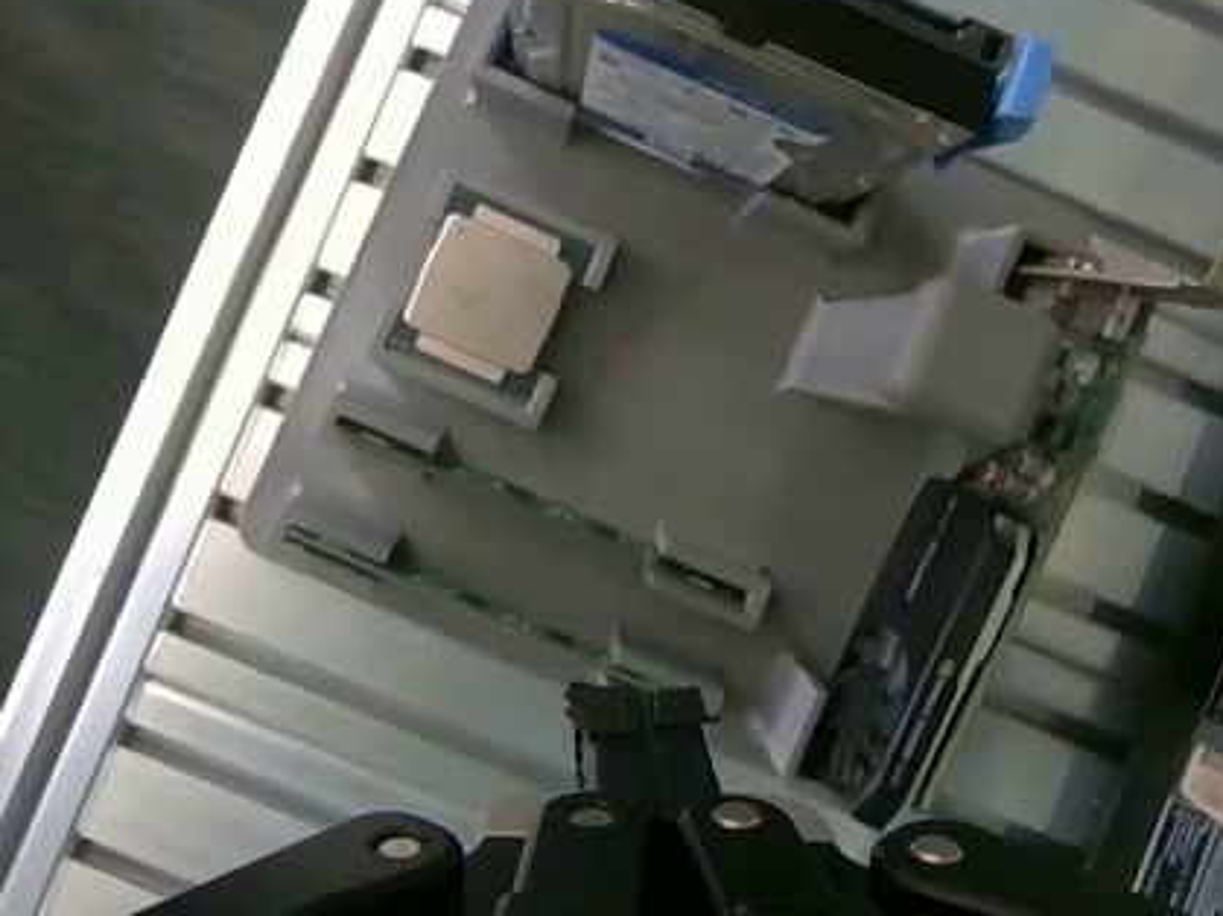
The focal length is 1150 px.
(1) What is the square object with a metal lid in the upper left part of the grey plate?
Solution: A computer processor (CPU)
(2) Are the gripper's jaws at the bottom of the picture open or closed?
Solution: Closed
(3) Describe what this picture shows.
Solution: A black gripper reaches over a grey holder carrying computer parts, including a processor, memory sticks and a hard drive, on a slatted metal surface.
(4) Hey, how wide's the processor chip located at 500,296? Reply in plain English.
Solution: Roughly 0.043 meters.
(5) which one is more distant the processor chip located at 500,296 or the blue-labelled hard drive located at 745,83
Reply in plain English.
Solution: It's the processor chip.
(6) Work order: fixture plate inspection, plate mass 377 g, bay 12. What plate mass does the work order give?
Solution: 377 g
